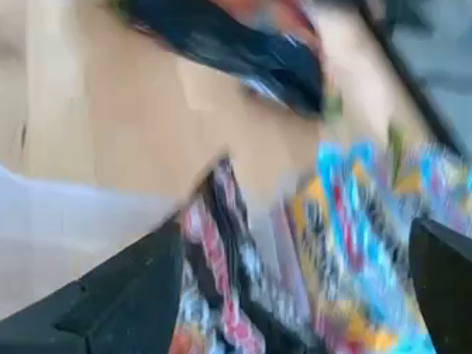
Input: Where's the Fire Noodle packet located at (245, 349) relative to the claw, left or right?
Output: Left
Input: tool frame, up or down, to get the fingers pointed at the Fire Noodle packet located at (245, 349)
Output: Down
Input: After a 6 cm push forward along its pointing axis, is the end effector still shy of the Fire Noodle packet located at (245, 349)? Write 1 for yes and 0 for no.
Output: 1
